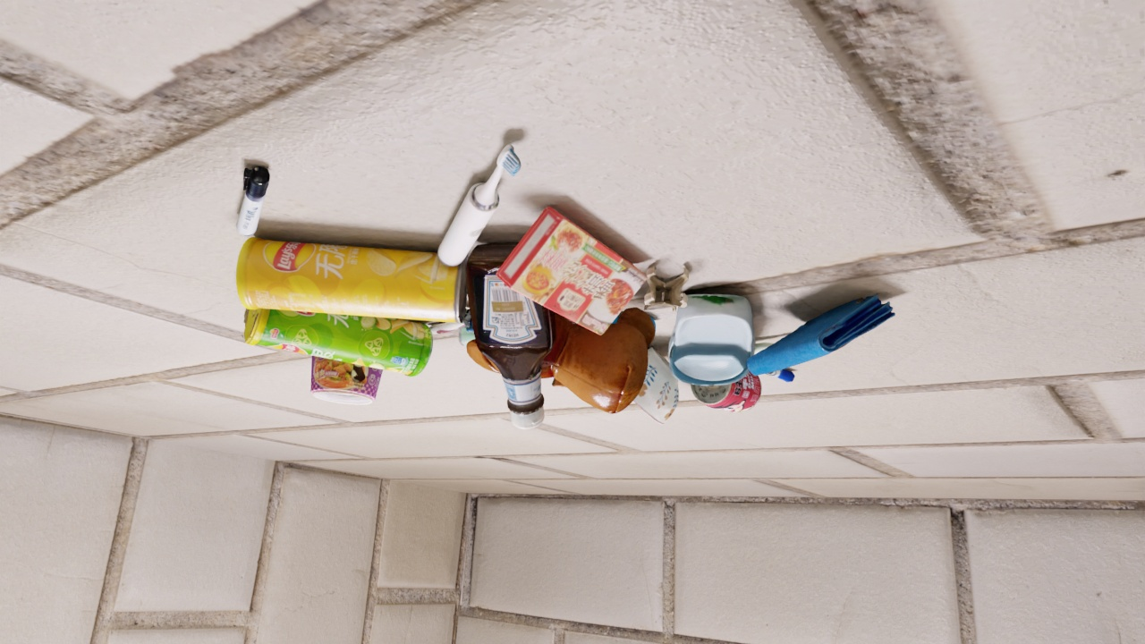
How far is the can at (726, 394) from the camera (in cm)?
110.6
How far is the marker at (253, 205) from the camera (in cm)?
70.9
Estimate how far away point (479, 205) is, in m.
0.663
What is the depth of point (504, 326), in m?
0.782
